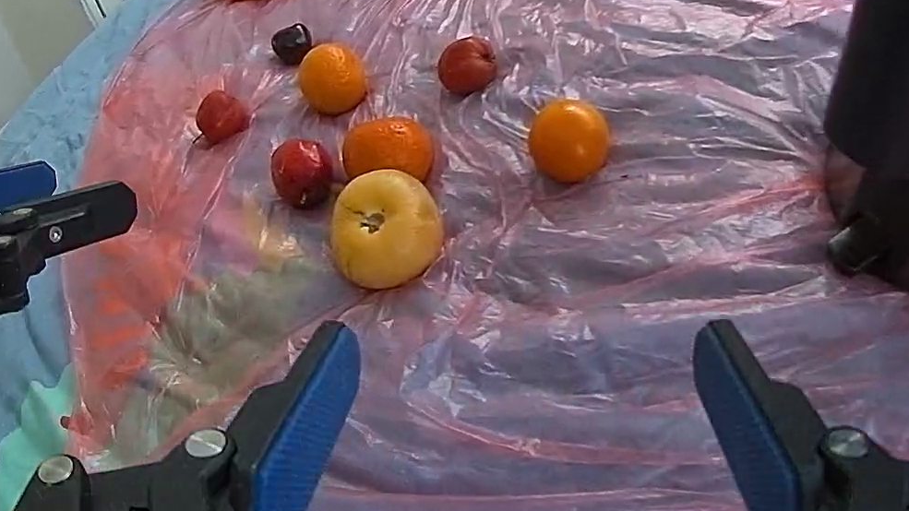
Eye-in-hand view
How wide is the orange at pixel (570,131) where the fingers would close on it? 3.8 cm
Is the breadth of the yellow apple at pixel (386,219) smaller than 2.6 cm? (Y/N) N
Find the depth of the yellow apple at pixel (386,219). 23.6 cm
